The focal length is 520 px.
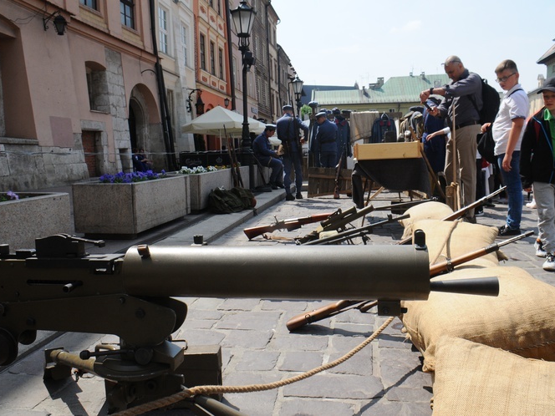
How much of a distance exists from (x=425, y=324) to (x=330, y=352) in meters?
0.82

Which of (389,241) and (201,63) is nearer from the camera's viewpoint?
(389,241)

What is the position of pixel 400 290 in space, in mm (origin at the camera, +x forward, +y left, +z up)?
(1507, -360, -240)

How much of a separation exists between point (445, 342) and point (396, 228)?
5.64m

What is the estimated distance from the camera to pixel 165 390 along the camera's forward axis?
177 centimetres

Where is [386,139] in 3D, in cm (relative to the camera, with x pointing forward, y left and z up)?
(1420, -300, 190)

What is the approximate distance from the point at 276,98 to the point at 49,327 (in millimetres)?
54721

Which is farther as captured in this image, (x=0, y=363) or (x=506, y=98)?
(x=506, y=98)

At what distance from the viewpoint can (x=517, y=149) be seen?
245 inches

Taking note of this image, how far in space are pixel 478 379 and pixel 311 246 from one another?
82 centimetres

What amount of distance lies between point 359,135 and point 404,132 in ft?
10.1

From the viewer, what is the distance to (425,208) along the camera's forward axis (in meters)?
5.57

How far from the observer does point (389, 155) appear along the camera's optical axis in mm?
7408

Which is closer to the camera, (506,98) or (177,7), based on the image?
(506,98)

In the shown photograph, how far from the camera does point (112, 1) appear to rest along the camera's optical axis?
1631 centimetres

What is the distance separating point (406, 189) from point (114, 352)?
638 centimetres

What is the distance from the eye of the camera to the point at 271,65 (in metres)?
49.6

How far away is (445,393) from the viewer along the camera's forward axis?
1881 millimetres

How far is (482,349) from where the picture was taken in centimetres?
202

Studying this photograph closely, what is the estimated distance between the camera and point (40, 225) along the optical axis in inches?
189

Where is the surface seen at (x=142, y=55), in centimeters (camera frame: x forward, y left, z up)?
(1850, 479, 542)

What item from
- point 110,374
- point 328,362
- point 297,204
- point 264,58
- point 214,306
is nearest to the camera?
point 110,374

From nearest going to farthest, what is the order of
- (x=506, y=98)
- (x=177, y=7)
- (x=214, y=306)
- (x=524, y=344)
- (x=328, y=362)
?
1. (x=524, y=344)
2. (x=328, y=362)
3. (x=214, y=306)
4. (x=506, y=98)
5. (x=177, y=7)
